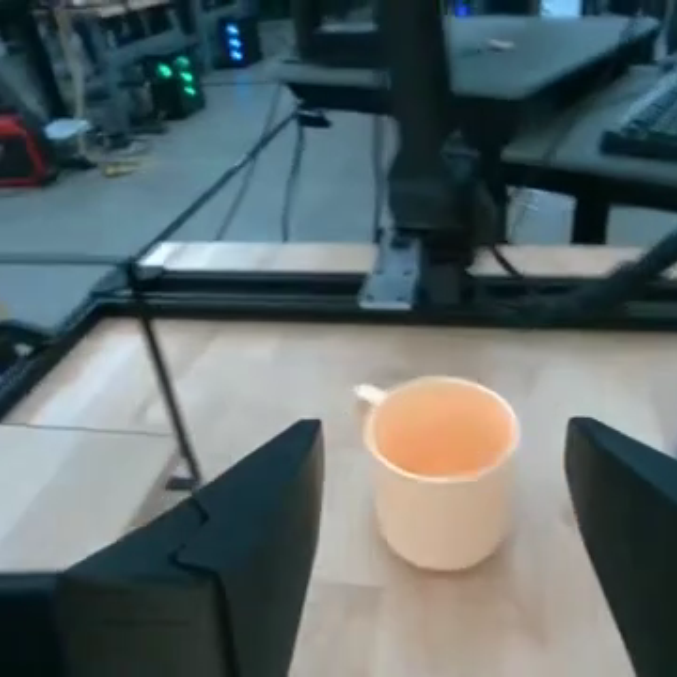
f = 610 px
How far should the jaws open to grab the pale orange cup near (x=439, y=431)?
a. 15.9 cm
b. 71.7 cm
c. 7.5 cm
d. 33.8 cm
c
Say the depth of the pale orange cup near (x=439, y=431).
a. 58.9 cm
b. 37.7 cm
b
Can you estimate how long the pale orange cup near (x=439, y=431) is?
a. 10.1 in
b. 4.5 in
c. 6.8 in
b
